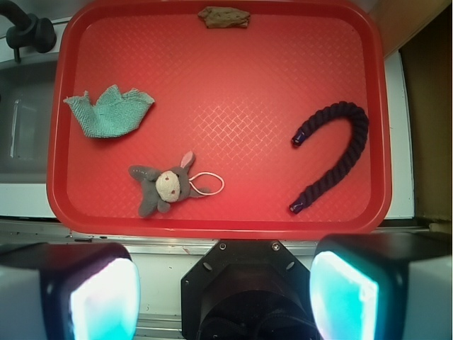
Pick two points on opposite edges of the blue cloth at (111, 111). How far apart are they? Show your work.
Physical span ≈ 9.0 cm
Endpoints: (77, 119), (153, 103)
Apparent span = √((153 - 77)² + (119 - 103)²) = 78 px
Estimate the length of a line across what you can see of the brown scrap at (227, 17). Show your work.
Physical span ≈ 6.8 cm
Endpoints: (198, 17), (249, 17)
Apparent span = 249 - 198 = 51 px
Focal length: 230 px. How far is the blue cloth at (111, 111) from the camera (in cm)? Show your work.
Depth = focal length · physical span / apparent span = 230 · 9.0 / 78 = 26.5 cm
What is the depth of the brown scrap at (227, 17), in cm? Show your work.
Depth = focal length · physical span / apparent span = 230 · 6.8 / 51 = 30.7 cm
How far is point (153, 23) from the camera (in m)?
0.31
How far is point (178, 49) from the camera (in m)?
0.30
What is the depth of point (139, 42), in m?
0.30
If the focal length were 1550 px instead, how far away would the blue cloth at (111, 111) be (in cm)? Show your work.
Depth = focal length · physical span / apparent span = 1550 · 9.0 / 78 = 178.8 cm
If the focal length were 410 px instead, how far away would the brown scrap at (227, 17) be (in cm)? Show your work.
Depth = focal length · physical span / apparent span = 410 · 6.8 / 51 = 54.7 cm
